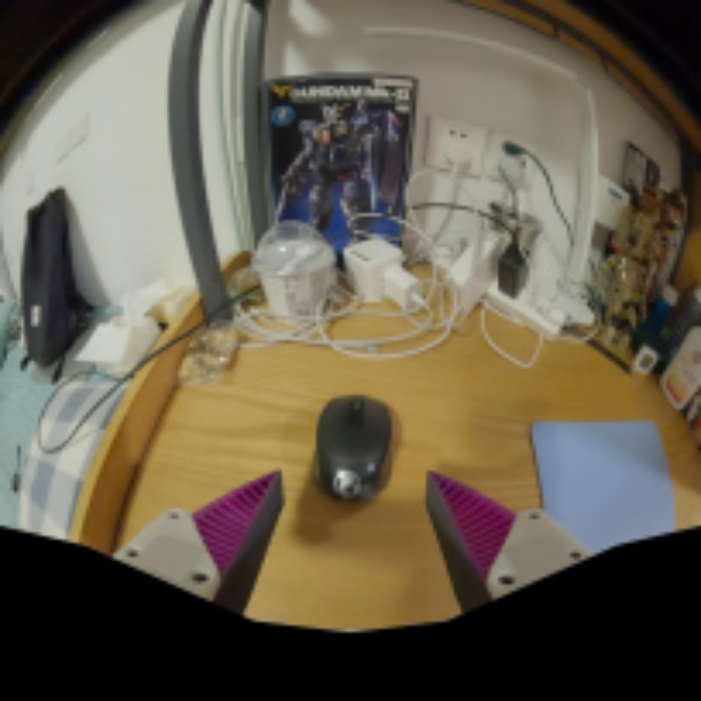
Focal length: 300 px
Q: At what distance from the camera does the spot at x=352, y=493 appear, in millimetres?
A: 198 millimeters
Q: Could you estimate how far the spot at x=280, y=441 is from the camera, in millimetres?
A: 254 millimeters
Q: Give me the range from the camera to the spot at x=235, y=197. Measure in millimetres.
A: 425 millimeters
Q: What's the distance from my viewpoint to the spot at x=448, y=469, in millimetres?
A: 235 millimeters
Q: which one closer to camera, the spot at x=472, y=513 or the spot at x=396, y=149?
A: the spot at x=472, y=513
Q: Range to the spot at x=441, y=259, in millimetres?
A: 442 millimeters
